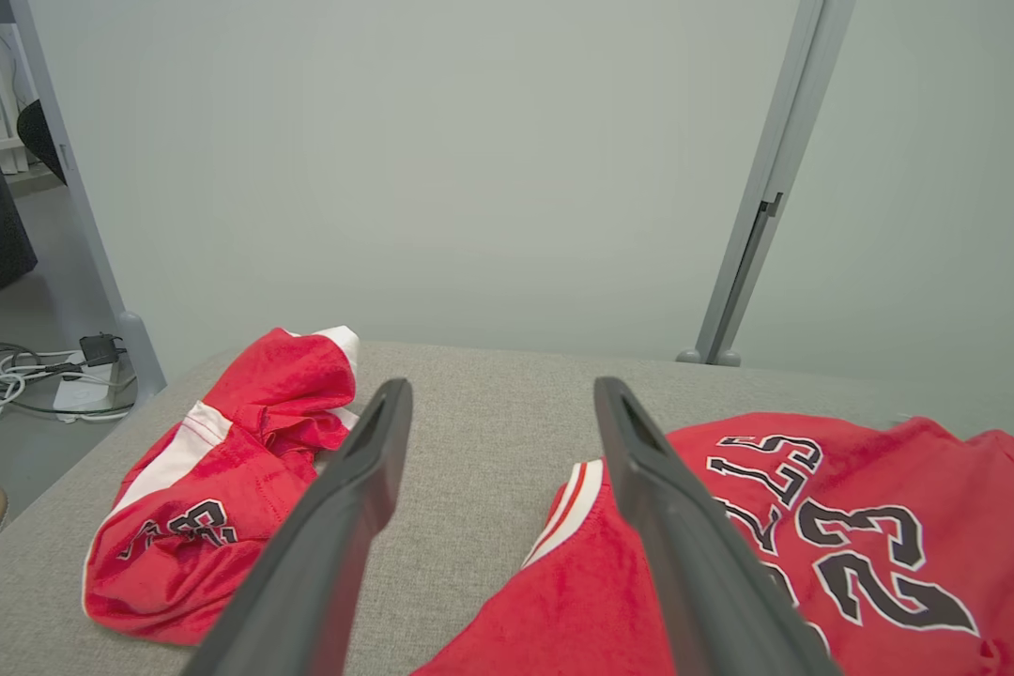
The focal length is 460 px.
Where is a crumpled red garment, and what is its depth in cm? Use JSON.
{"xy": [224, 488], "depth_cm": 22.9}
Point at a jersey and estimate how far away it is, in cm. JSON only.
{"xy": [852, 545], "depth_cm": 25.9}
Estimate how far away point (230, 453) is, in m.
0.26
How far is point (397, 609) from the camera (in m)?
0.23
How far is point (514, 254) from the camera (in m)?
0.70
